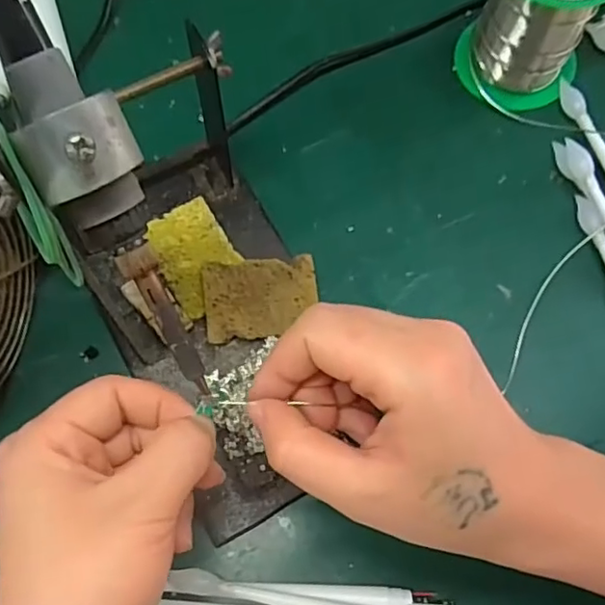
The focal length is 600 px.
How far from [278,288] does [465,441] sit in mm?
136

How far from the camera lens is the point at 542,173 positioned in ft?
1.155

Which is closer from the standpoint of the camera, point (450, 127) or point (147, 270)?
point (147, 270)

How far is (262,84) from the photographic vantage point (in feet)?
1.212

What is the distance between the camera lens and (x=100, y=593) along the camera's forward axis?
166 mm

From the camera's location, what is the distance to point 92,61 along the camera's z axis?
1.203ft

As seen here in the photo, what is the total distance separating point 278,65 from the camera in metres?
0.376

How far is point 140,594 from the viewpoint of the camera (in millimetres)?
174

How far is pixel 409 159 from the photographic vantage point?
35.3cm

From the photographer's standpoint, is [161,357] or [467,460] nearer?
[467,460]

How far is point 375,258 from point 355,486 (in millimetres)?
160

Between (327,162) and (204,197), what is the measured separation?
0.073 meters

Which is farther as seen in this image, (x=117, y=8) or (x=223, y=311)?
(x=117, y=8)

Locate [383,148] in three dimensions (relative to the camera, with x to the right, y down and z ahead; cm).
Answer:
(4.4, -8.3, 35.6)

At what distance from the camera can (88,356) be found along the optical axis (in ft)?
0.986

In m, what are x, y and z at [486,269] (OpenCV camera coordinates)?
(0.097, -0.015, 0.330)

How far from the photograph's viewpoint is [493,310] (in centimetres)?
32.1

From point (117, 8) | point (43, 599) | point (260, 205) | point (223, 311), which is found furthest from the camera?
point (117, 8)

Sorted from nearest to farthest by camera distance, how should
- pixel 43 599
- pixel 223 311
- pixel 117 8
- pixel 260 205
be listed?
pixel 43 599 → pixel 223 311 → pixel 260 205 → pixel 117 8

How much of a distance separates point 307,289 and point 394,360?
11.8 centimetres

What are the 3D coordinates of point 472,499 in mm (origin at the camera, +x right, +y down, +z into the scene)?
(56, 65, 193)

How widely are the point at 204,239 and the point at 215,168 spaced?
4.4cm

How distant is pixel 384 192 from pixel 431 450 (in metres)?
0.190
